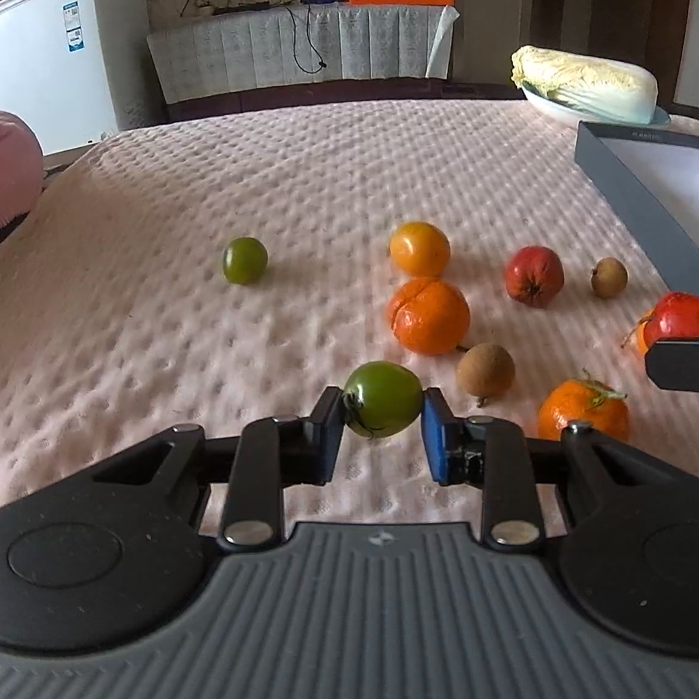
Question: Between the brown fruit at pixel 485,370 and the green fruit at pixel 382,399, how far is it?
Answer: ~6.5 cm.

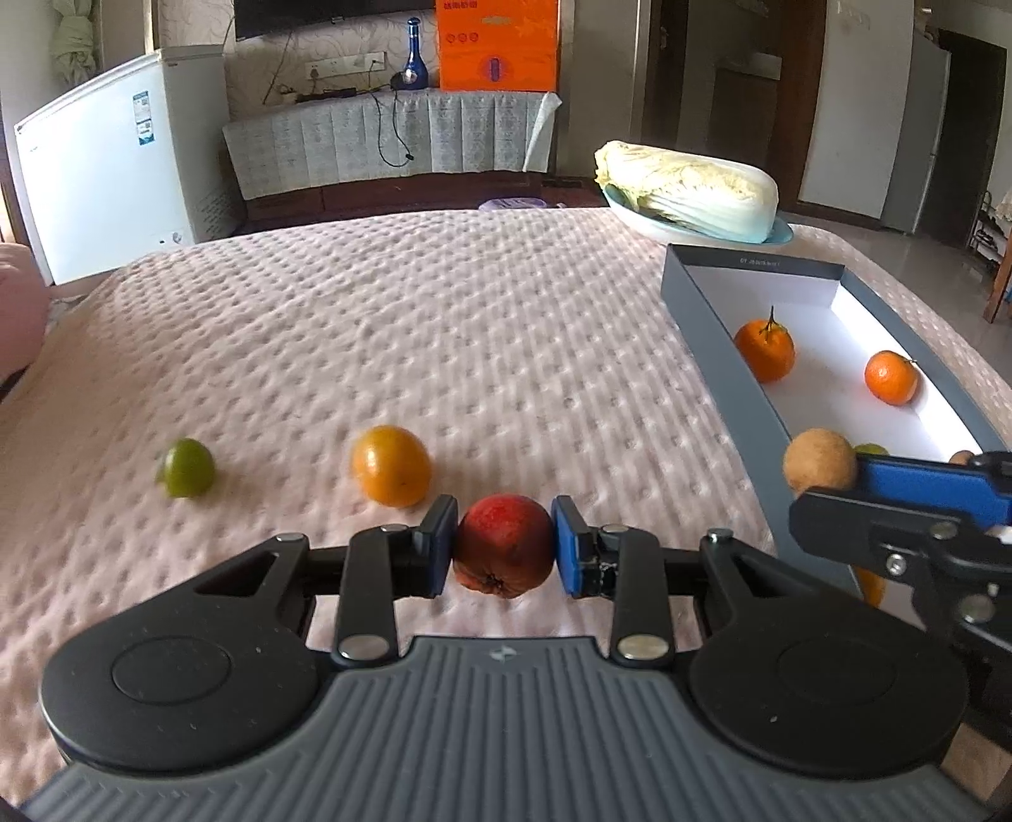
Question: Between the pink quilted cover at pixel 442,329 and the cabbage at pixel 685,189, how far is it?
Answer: ~28.8 cm.

